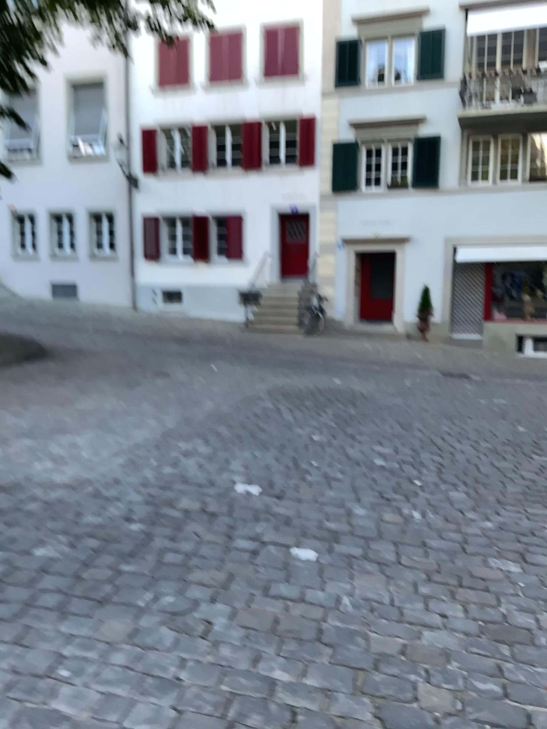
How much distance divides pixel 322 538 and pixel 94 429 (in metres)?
2.48

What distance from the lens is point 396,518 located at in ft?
11.2

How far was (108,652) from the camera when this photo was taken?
205 cm

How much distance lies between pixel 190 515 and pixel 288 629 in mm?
1155

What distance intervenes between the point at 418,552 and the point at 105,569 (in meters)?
1.48

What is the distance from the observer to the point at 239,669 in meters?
2.01

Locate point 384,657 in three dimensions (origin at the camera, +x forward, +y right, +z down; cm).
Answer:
(213, 39, 105)

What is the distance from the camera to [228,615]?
2318 millimetres

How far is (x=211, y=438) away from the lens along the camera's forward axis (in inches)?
193

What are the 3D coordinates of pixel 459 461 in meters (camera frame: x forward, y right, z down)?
(4.68, 1.43, 0.80)

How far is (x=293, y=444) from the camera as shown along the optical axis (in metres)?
4.95

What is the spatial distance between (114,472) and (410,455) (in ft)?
7.43

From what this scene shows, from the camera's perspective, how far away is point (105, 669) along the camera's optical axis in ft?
6.42

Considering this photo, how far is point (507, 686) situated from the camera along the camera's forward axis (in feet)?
6.59

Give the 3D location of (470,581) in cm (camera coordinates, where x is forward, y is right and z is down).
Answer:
(274, 89, 101)

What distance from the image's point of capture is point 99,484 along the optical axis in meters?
3.67

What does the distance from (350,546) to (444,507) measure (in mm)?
916
